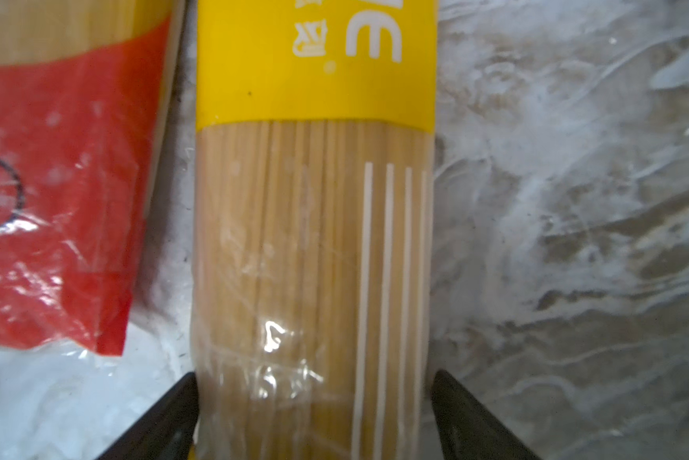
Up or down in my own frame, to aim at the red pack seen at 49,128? Up, in the image.
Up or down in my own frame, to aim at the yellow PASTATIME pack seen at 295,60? Up, in the image.
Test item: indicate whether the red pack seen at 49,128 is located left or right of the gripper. The answer is left.
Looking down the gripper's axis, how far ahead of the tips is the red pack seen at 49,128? 2.2 centimetres from the fingertips.
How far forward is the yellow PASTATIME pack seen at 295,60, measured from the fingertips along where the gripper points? Around 2.1 centimetres forward.
